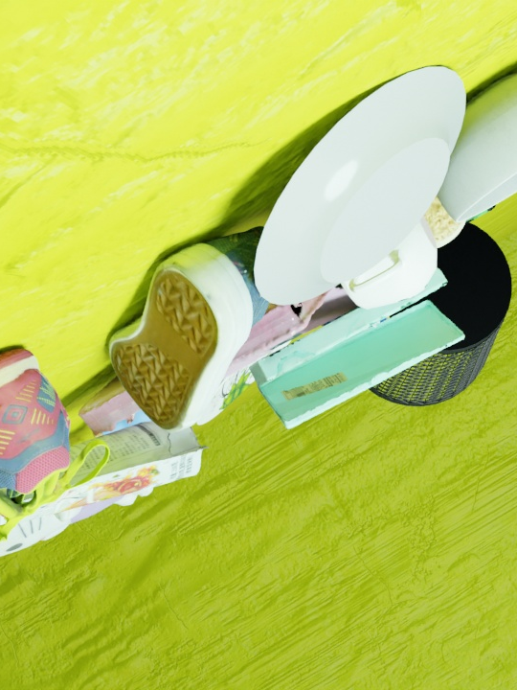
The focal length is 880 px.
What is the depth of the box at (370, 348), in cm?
78.6
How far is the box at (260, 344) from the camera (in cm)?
77.4
